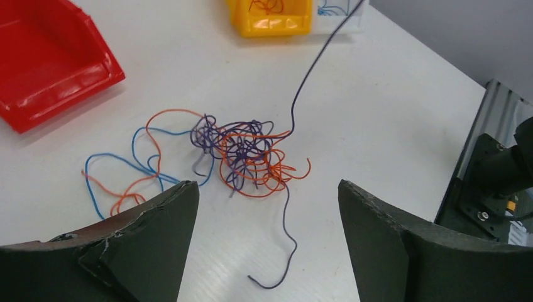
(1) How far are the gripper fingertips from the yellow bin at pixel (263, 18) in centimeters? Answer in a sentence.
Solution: The yellow bin at pixel (263, 18) is located 34.4 centimetres from the end effector's fingertips.
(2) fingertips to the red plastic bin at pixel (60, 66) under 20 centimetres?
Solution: nope
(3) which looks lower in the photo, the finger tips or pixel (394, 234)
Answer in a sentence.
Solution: Pixel (394, 234) is lower in the photo.
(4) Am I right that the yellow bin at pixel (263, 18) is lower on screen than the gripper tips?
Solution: Nope.
